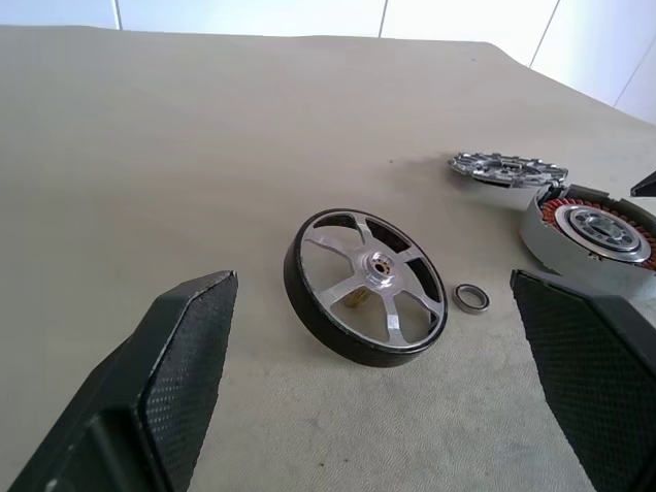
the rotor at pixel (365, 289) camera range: 196 mm
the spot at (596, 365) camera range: 70 mm
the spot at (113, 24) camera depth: 558 mm
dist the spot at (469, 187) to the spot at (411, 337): 196 mm
